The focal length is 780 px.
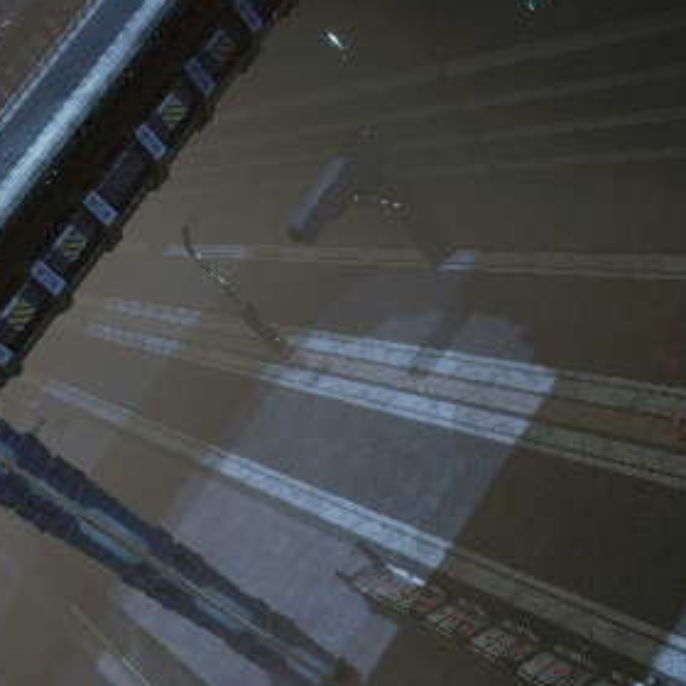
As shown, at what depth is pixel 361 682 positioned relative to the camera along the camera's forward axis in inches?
661

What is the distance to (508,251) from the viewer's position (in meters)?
23.9

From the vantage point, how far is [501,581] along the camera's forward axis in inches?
659

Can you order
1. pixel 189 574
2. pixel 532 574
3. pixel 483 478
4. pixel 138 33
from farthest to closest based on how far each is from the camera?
pixel 483 478, pixel 532 574, pixel 189 574, pixel 138 33

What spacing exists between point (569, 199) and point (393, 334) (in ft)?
20.0

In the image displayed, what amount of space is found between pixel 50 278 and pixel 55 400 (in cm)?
2248

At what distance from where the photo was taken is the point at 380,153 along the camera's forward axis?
2268cm

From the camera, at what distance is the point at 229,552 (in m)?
22.0

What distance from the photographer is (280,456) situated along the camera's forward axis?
23504mm

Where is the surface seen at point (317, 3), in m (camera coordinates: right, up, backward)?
(-0.79, 7.63, -19.90)

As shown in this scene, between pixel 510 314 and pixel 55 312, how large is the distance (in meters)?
13.3

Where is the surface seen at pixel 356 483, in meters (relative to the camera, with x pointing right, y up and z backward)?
(0.28, -3.89, -21.00)

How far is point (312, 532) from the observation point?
20.7 m

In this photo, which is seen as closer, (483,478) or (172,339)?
(483,478)

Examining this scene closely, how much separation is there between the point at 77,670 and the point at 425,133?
1942cm

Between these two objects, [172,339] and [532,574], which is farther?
[172,339]

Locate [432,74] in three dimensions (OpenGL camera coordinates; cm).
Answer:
(187, 594, -1985)

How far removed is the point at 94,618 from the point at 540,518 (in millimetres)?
15872

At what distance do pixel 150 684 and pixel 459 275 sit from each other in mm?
15181

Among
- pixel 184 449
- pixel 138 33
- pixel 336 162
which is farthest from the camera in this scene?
pixel 184 449

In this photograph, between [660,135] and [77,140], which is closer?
[77,140]

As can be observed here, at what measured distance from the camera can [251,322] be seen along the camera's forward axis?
2549cm

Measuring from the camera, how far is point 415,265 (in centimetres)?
2594
